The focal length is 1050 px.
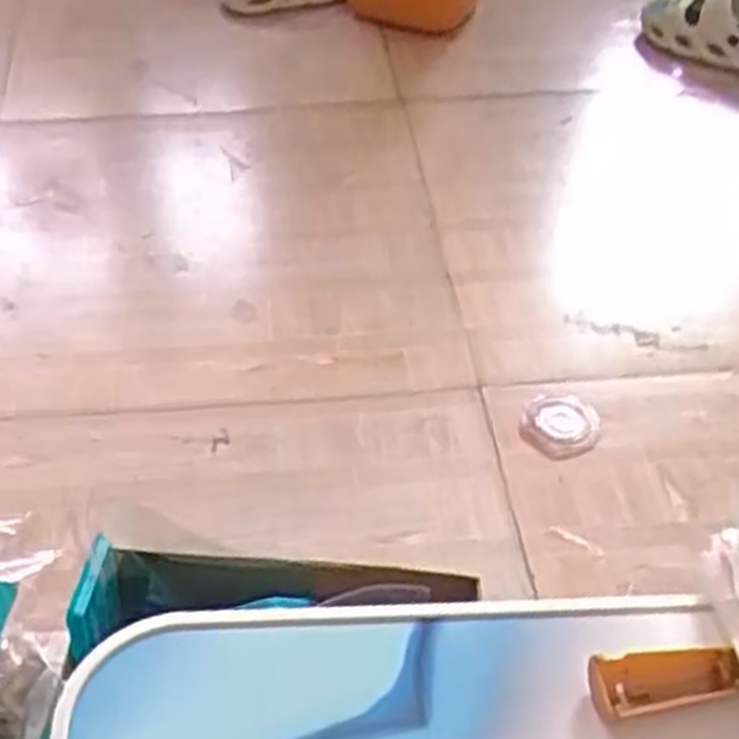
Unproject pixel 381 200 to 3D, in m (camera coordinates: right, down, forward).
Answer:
(0.014, -0.213, 1.331)

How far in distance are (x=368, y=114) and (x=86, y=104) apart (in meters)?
0.419

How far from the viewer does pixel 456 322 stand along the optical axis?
4.059 feet

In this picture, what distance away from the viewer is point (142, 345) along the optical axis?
1175 millimetres

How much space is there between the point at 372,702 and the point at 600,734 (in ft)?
0.238

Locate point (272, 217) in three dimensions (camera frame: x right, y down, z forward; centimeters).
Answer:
(-12.7, -19.9, 137.3)

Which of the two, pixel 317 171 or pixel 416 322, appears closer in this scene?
pixel 416 322

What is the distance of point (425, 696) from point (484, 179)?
1.128m

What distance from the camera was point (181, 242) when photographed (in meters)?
1.364

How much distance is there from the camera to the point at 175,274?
1.307 metres

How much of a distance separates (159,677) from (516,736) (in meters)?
0.116

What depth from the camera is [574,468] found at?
1.114 metres

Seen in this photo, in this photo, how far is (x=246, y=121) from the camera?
1.516 meters

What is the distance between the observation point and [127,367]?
44.73 inches

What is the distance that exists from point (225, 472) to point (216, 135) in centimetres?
66.6

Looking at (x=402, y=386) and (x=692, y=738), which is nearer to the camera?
(x=692, y=738)

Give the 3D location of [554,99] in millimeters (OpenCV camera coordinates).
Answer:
(267, -391, 1547)

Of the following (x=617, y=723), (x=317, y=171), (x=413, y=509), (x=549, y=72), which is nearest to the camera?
(x=617, y=723)

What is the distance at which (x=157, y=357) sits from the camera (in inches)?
45.39

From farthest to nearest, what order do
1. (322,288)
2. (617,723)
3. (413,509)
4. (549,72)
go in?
1. (549,72)
2. (322,288)
3. (413,509)
4. (617,723)

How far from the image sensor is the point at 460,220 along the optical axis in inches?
52.79

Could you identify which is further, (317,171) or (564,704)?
(317,171)

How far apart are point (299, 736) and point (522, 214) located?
43.66 inches
